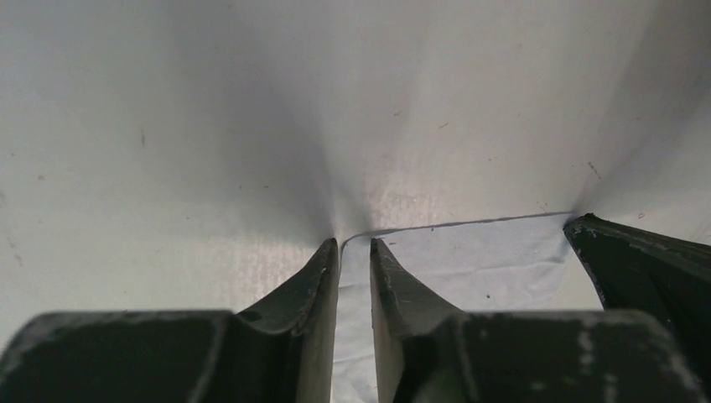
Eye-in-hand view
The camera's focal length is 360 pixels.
how far the spot at x=643, y=146 from the spot at x=77, y=175
I need it in cm.
Answer: 22.9cm.
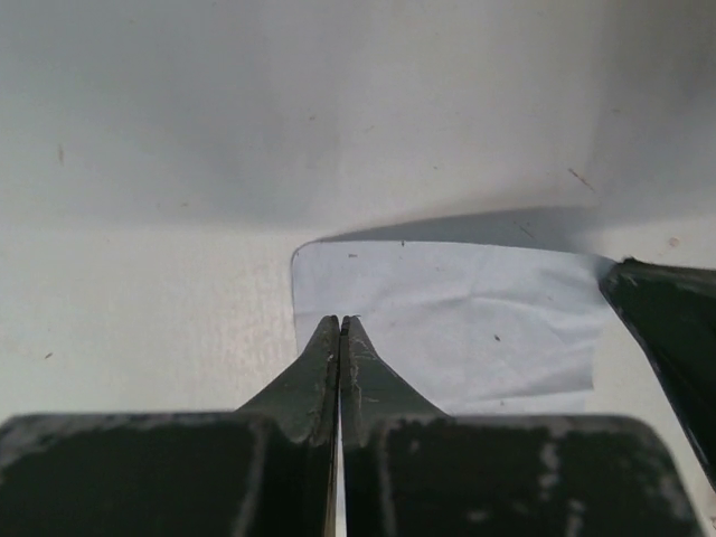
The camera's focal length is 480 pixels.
how far the spot at x=275, y=99 from the spot at x=524, y=368
I need it in cm.
Answer: 15.8cm.
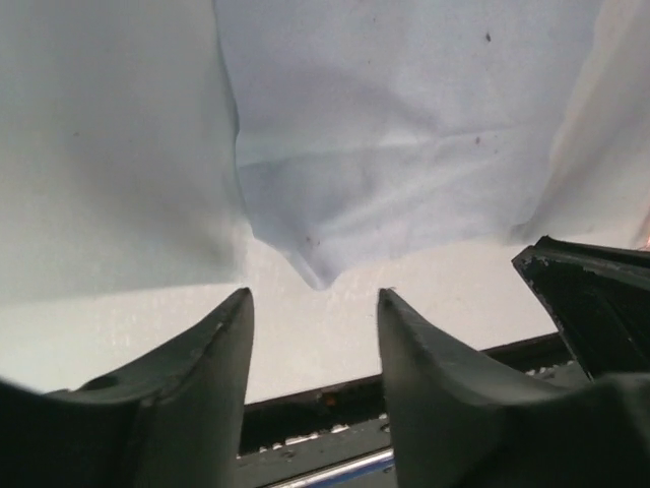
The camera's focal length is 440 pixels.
how far the spot at x=333, y=447 from the spot at x=435, y=467
I need it in cm.
Answer: 21.0cm.
